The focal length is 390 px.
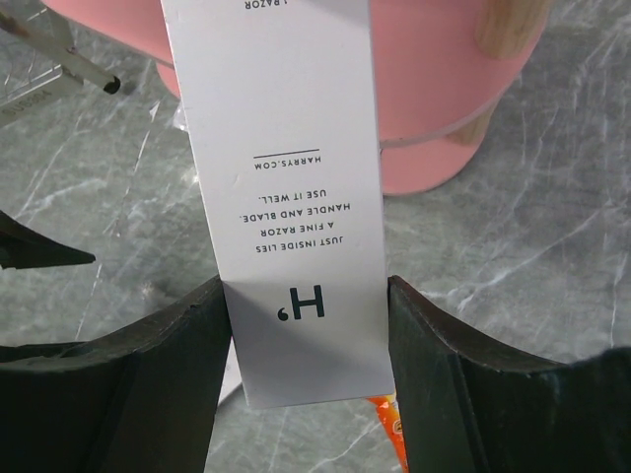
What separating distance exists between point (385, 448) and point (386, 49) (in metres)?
0.37

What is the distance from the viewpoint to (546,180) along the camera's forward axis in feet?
1.25

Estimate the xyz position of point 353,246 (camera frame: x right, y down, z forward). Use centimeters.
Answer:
(1.0, 0.4, 12.6)

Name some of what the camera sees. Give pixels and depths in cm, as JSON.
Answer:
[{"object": "white razor box", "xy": [281, 148], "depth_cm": 11.6}, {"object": "held white box", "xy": [286, 177], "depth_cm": 11.9}]

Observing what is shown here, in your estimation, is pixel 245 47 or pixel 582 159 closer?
pixel 245 47

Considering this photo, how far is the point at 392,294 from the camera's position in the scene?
0.410ft

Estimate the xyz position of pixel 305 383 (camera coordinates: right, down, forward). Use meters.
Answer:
(-0.006, 0.054, 0.140)

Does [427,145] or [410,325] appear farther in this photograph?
[427,145]

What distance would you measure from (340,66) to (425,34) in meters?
0.14

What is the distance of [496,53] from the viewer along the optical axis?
0.21m

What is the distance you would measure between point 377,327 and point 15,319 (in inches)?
22.49

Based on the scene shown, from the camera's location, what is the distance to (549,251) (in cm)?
37.4

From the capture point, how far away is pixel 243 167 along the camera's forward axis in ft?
0.39

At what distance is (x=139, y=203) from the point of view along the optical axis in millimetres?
479

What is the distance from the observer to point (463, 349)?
0.254ft

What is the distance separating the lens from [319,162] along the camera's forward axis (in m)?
0.12

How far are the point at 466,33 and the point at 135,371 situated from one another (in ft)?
0.76

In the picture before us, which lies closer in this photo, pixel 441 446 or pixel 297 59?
pixel 441 446
